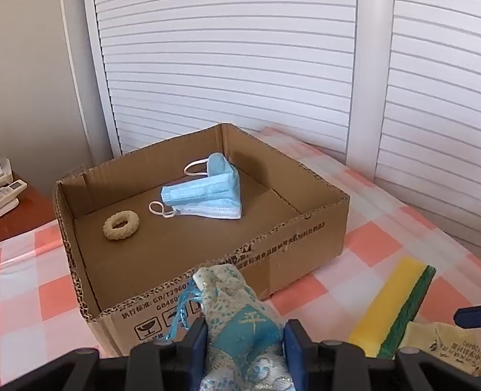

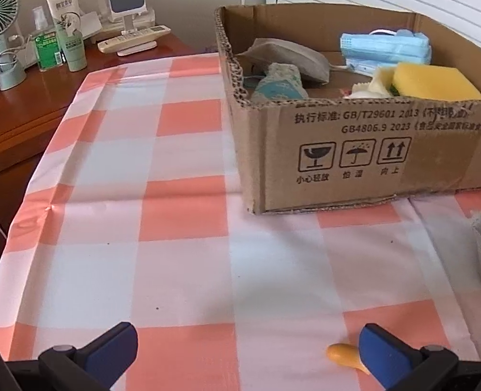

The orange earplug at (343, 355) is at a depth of 150 mm.
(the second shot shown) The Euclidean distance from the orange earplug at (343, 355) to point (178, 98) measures 274 mm.
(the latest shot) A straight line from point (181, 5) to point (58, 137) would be 698 mm long.
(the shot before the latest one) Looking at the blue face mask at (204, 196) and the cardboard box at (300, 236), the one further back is the blue face mask.
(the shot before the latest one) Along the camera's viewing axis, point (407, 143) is 471 mm out.
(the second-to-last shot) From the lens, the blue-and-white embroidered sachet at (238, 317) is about 136 mm away.
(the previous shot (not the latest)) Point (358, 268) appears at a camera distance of 353 mm.
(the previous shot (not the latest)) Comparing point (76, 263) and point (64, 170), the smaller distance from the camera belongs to point (76, 263).
